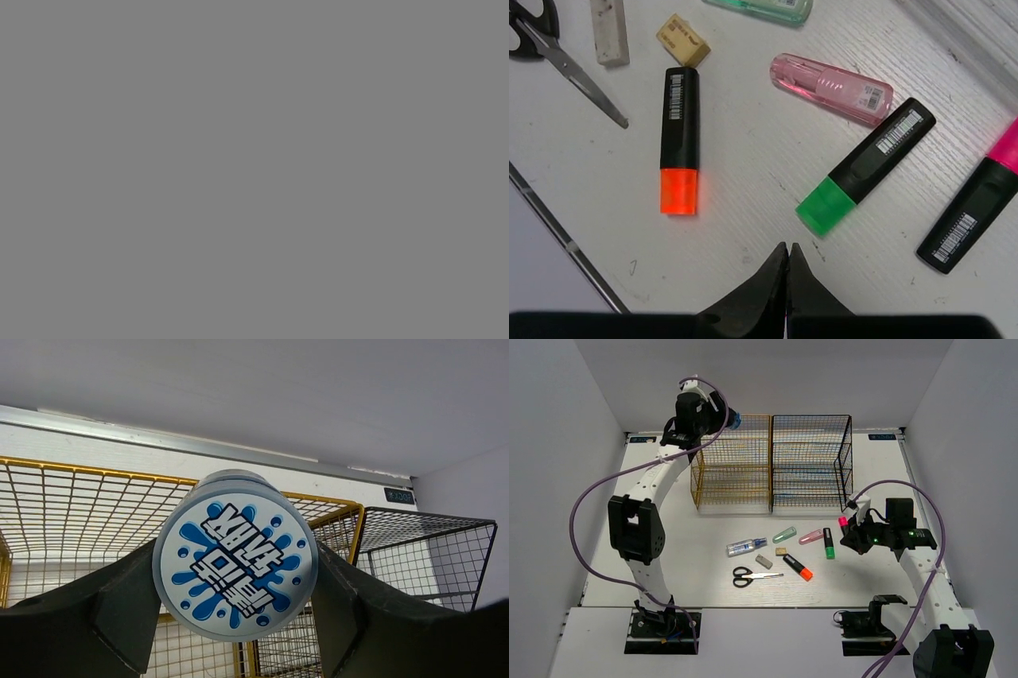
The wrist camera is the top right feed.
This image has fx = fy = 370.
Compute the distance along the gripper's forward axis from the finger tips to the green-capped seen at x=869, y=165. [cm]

The green-capped seen at x=869, y=165: 8.8 cm.

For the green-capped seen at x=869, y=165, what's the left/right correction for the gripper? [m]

From here, 0.047 m to the right.

